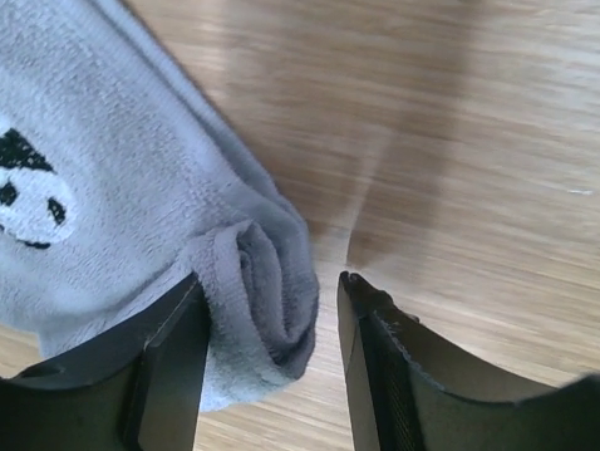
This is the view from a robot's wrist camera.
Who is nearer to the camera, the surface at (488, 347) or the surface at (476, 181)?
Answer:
surface at (476, 181)
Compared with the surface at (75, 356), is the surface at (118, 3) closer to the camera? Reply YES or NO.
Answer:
NO
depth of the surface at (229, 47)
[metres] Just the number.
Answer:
0.123
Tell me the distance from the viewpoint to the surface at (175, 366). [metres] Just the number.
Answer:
0.099
